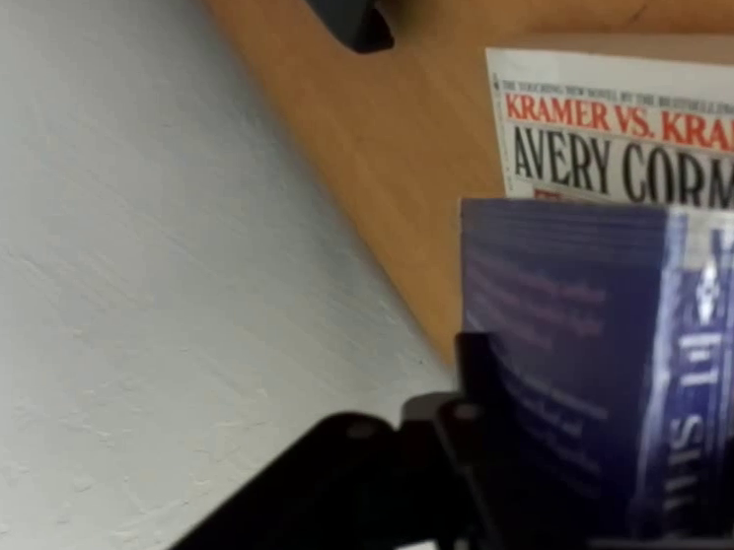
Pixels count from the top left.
The purple paperback at pixel x=557, y=290 is at a depth of 128 millimetres.
Looking through the camera, the spot at pixel x=708, y=160 is about 154 millimetres away.
From the camera's viewpoint, the farther of the spot at pixel x=17, y=260 and the spot at pixel x=668, y=547 is the spot at pixel x=17, y=260.
Measured in 3D, the distance from the purple paperback at pixel x=557, y=290 to the spot at pixel x=708, y=160 is 56 millimetres.
